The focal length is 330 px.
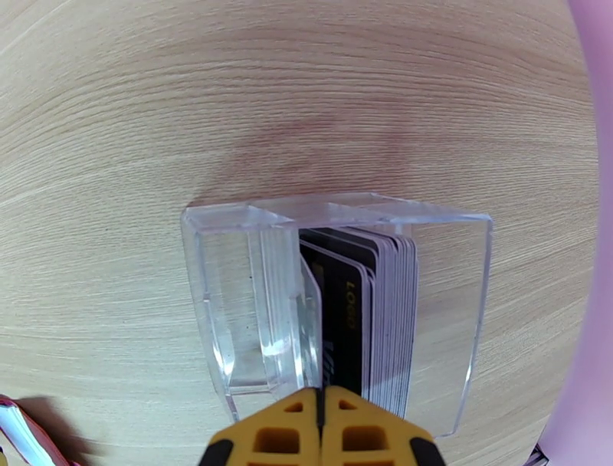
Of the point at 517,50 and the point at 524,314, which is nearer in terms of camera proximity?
the point at 517,50

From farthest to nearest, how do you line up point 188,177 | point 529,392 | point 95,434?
point 529,392 → point 95,434 → point 188,177

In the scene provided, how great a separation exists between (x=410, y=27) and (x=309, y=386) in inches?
6.81

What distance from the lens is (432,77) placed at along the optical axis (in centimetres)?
14.6

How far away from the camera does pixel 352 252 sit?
100 millimetres

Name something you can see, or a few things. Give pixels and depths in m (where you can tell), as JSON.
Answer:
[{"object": "clear case", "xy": [230, 306]}, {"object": "credit cards", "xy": [387, 306], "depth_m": 0.093}]

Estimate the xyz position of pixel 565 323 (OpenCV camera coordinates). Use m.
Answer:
(0.212, 0.071, 0.205)

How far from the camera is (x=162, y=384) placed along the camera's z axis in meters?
0.16

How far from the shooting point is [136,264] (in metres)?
0.14

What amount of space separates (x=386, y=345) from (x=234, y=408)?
12.0 centimetres

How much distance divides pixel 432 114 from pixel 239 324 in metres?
0.15

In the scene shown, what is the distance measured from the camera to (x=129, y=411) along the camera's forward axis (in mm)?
163

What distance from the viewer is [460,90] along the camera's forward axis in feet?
0.49

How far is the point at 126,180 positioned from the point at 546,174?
0.25m

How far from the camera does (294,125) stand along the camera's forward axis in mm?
143

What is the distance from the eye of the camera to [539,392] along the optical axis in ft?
0.72

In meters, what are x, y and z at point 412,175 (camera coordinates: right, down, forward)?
(0.047, -0.033, 0.156)

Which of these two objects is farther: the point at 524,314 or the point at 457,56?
the point at 524,314
